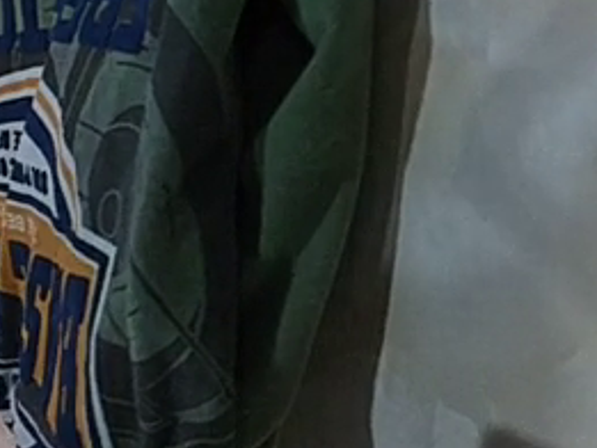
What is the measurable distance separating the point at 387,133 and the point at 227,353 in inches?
2.09

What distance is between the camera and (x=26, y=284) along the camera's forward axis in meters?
0.210

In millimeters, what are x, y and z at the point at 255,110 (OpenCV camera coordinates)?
(-8, -21, 142)

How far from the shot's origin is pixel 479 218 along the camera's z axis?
0.139 m

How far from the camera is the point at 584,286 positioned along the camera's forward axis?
0.124 meters

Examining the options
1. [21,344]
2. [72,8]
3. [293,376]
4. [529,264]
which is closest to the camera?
[529,264]

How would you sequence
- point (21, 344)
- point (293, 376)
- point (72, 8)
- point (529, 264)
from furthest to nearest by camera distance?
point (21, 344) > point (72, 8) > point (293, 376) > point (529, 264)

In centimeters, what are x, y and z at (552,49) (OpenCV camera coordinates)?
(4.2, -2.9, 12.3)

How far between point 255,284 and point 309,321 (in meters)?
0.013

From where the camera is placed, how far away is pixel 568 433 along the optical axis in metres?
0.130

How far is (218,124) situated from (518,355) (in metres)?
0.068

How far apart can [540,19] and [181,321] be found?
0.084 m

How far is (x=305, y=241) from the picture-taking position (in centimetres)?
14.9

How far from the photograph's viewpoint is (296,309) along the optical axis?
0.493 feet

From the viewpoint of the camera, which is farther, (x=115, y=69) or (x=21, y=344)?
(x=21, y=344)

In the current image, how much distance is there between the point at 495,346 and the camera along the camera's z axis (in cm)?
14.0

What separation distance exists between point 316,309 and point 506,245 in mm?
40

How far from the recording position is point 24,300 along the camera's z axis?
0.697 ft

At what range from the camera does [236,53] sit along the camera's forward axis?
0.138m

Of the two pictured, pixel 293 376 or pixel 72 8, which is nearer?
pixel 293 376

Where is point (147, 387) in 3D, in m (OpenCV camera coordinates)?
(-0.030, 0.032, 0.148)
